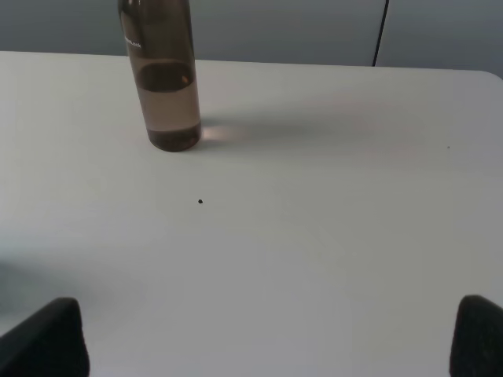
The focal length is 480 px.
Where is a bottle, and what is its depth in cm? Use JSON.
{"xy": [156, 25], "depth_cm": 41.8}
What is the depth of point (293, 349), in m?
0.367
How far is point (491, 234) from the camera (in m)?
0.454
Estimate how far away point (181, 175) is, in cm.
50.0
